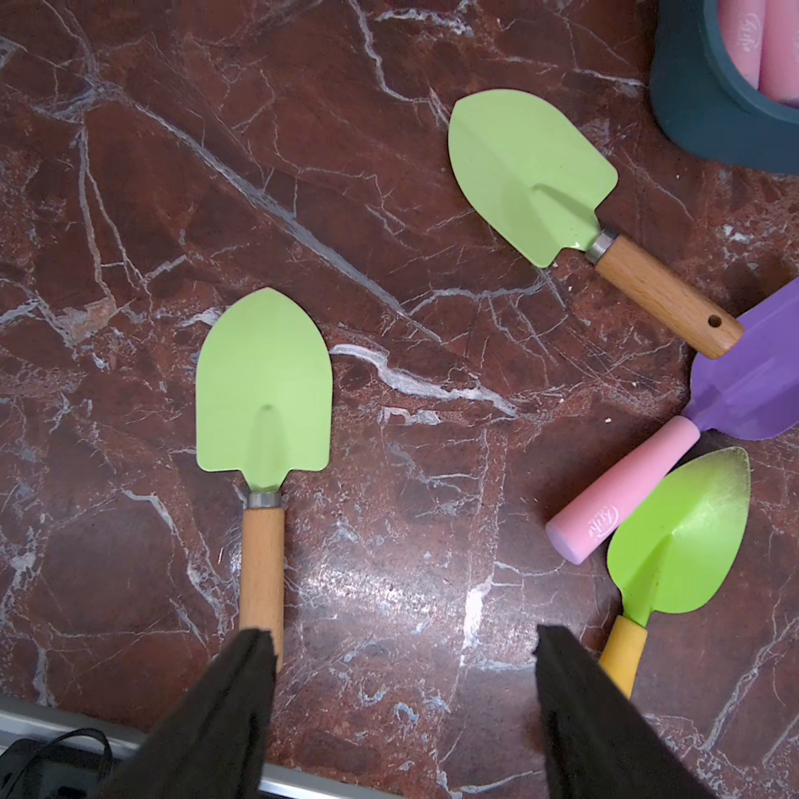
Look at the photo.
Gripper needs to go left or right to reach the wooden-handled green shovel located at <264, 385>?
left
What depth would a depth sensor at the camera report for the wooden-handled green shovel located at <264, 385>, in cm?
25 centimetres
